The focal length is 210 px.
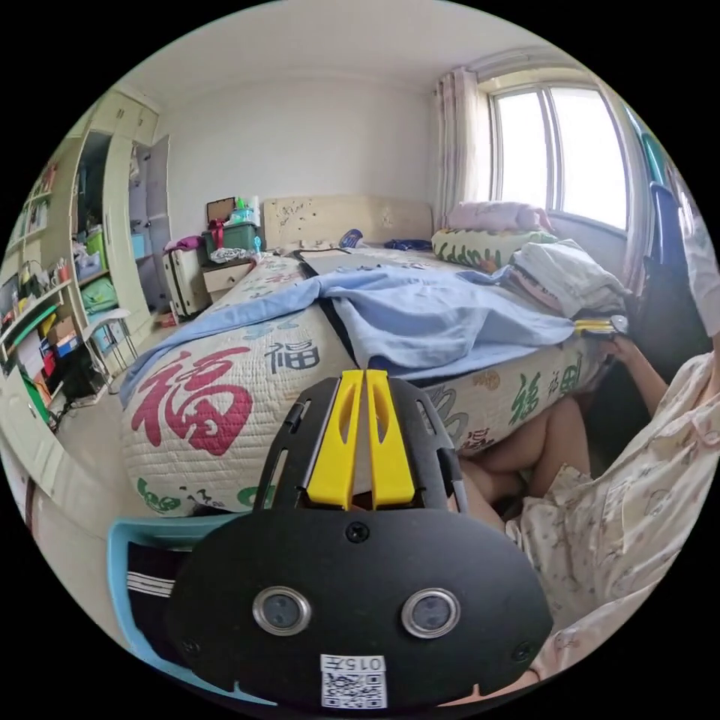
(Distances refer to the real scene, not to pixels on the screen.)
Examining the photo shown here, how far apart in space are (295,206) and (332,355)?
2.340 metres

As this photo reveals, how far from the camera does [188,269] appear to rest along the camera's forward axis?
1.485 metres

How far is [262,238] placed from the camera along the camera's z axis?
1.855 meters

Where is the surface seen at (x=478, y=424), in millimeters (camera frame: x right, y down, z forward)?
(197, 98, 326)

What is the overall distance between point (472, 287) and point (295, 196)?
219.9 centimetres

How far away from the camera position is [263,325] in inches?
16.02

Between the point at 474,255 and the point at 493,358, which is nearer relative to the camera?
the point at 493,358

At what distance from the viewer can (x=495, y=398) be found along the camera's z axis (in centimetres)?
31.5

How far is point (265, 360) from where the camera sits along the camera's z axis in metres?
0.290

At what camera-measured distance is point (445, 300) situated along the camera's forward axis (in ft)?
1.499

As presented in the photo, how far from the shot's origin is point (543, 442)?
441 millimetres

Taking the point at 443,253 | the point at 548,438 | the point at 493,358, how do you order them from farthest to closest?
the point at 443,253, the point at 548,438, the point at 493,358

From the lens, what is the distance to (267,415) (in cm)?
23.4

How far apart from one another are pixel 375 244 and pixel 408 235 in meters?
0.437

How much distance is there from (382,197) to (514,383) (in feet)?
8.323

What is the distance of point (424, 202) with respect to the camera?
6.703 ft

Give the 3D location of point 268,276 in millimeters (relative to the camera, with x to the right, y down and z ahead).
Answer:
(-476, -454, 933)

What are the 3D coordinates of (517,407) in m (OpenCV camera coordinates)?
(0.297, 0.077, 0.342)

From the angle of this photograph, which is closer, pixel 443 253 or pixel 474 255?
pixel 474 255

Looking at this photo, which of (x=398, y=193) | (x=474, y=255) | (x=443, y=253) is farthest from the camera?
(x=398, y=193)

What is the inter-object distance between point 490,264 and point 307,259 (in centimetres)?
118.7

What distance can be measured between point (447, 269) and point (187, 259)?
2.229m

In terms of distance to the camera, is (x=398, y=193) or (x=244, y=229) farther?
(x=398, y=193)
